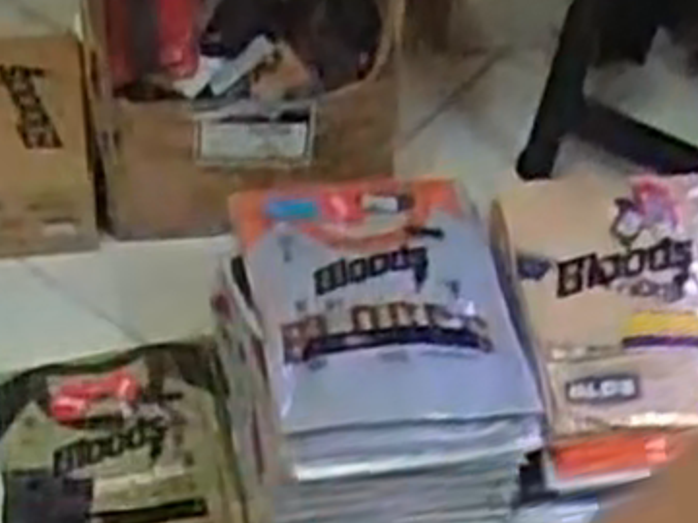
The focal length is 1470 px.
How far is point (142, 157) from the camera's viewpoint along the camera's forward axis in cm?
191.2

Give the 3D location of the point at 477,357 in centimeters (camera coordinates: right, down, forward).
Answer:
(13.4, 10.0, 153.0)

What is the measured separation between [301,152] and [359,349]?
390mm

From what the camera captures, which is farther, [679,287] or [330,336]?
[679,287]

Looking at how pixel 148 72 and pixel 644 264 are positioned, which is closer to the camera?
pixel 644 264

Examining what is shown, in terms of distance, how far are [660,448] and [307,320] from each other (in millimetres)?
413

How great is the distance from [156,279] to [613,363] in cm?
68.4

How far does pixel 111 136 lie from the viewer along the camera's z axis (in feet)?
6.146

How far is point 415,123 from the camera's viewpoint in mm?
2043

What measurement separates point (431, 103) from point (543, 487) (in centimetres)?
66.2

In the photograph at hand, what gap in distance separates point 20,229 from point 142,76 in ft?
1.328

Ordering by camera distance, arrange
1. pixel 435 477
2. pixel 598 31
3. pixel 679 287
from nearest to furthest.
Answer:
pixel 435 477 < pixel 679 287 < pixel 598 31

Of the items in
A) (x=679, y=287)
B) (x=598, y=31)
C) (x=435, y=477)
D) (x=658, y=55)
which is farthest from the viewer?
(x=658, y=55)

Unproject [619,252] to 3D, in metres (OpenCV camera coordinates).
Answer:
(0.309, -0.009, 1.689)

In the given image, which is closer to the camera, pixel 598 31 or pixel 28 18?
pixel 598 31

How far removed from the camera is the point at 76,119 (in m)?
1.929

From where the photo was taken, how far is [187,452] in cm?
170.4

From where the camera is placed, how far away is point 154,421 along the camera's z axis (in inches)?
68.39

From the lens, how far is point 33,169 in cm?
188.5

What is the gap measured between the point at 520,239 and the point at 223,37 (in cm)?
67.5

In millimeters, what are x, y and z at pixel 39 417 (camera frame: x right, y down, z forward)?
(-373, 188, 1751)

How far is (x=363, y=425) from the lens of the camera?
148.5 cm

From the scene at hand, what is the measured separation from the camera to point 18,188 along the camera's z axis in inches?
73.28
